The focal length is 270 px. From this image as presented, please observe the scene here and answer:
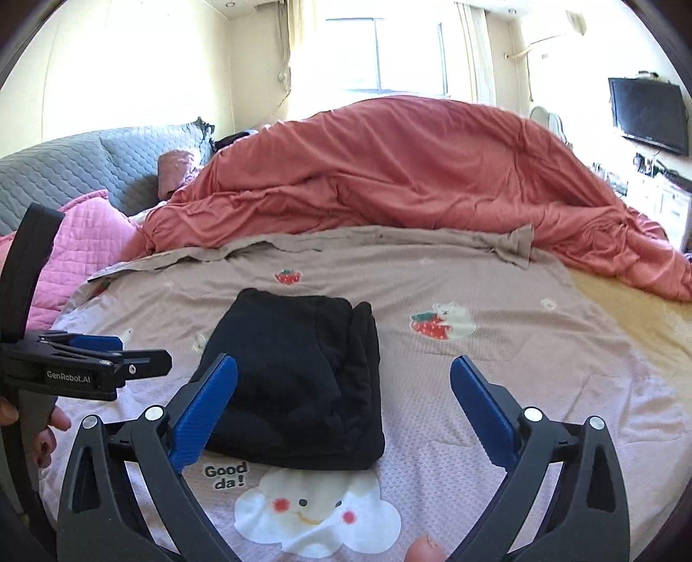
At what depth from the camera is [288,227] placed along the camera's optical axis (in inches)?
26.93

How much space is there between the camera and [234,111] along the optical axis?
2.275 m

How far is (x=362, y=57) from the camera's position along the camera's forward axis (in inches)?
95.94

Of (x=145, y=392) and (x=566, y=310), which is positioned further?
(x=566, y=310)

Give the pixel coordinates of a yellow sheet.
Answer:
(649, 329)

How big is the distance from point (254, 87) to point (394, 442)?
3141 millimetres

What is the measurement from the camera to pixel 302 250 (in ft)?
2.020

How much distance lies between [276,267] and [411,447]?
0.456m

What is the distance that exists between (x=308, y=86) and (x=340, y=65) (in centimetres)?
75.0

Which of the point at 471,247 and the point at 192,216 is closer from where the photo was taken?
the point at 471,247

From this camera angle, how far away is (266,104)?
225.0 centimetres

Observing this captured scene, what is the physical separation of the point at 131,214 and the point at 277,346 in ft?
3.866

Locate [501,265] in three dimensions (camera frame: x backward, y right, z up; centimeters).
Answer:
(-50.0, 34.3, 4.0)

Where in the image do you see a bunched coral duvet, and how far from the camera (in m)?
[411, 173], 0.653 m

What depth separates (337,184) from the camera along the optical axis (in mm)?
657

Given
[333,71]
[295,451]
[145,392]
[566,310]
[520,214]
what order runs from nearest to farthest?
1. [295,451]
2. [145,392]
3. [566,310]
4. [520,214]
5. [333,71]

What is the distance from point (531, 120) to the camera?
0.572m

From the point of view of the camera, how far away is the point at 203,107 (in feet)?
5.642

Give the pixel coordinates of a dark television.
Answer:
(649, 117)

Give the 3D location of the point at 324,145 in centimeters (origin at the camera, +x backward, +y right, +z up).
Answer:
(-63.2, -5.1, 36.7)
